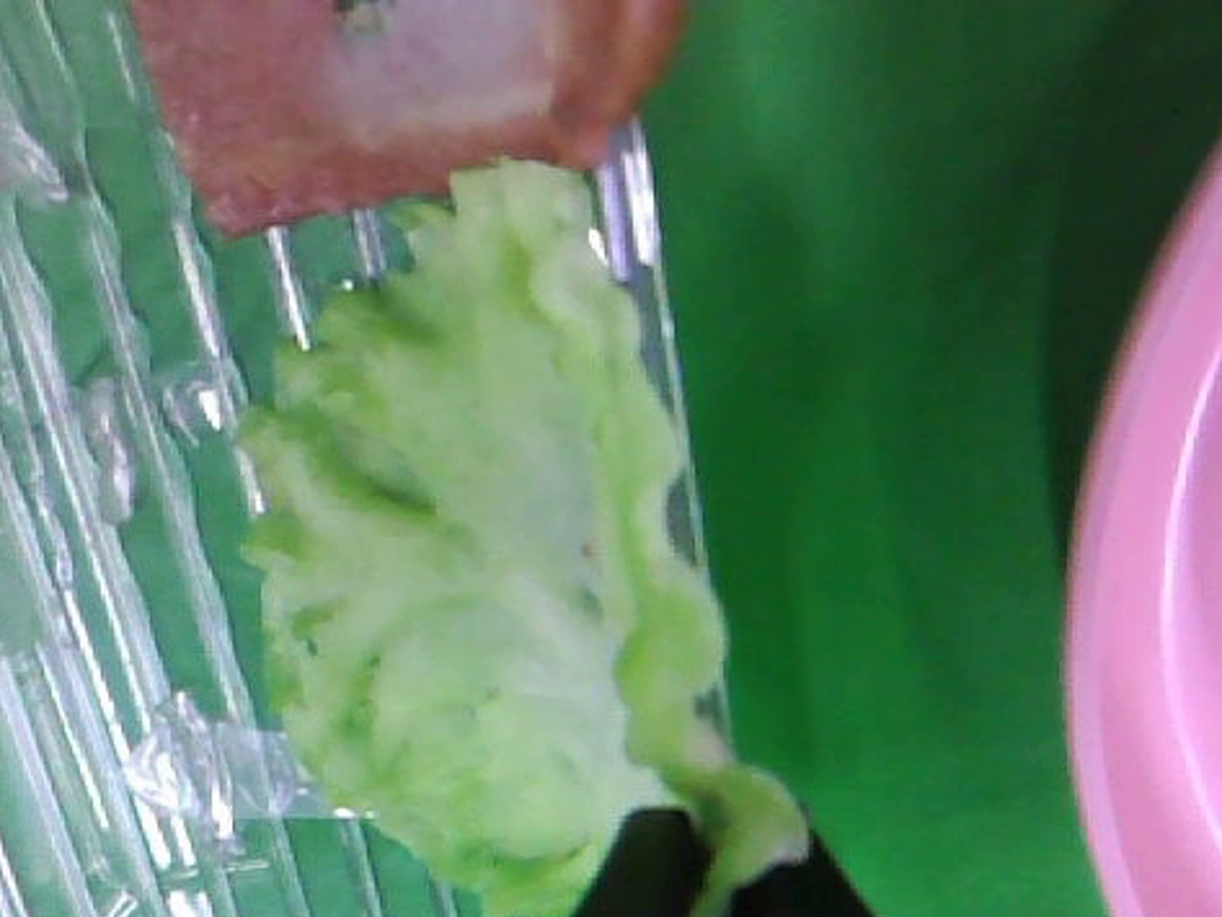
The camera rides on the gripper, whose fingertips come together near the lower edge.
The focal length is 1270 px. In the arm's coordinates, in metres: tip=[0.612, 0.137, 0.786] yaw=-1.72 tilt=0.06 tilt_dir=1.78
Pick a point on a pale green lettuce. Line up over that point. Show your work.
Pale green lettuce: pixel (466, 582)
Where the gripper would land: (719, 654)
Gap right in the picture ≈ -0.031 m
Gap up in the picture ≈ 0.016 m
Picture right, in the arm's axes = (cos(yaw), sin(yaw)) = (cos(-1.72), sin(-1.72)) = (-0.149, -0.989)
Picture up, in the arm's axes = (-sin(yaw), cos(yaw)) = (0.989, -0.149)
Move = gap right × picture right + gap up × picture up = -0.031 × (-0.149, -0.989) + 0.016 × (0.989, -0.149) = (0.020, 0.028) m
Goal = tip + move = (0.612, 0.137) + (0.020, 0.028) = (0.632, 0.165) m
Length of the move = √(0.020² + 0.028²) = 0.034 m
Lined up before moving (within 0.02 m)? 0.034 ≥ 0.02, so no
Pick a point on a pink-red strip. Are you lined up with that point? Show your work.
Pink-red strip: pixel (378, 102)
Where the gripper would land: (719, 654)
Gap right in the picture ≈ -0.041 m
Gap up in the picture ≈ 0.069 m
Picture right, in the arm's axes = (cos(yaw), sin(yaw)) = (cos(-1.72), sin(-1.72)) = (-0.149, -0.989)
Picture up, in the arm's axes = (-sin(yaw), cos(yaw)) = (0.989, -0.149)
Move = gap right × picture right + gap up × picture up = -0.041 × (-0.149, -0.989) + 0.069 × (0.989, -0.149) = (0.074, 0.030) m
Goal = tip + move = (0.612, 0.137) + (0.074, 0.030) = (0.686, 0.167) m
Length of the move = √(0.074² + 0.030²) = 0.080 m
Lined up (within 0.02 m)? 0.080 ≥ 0.02, so no
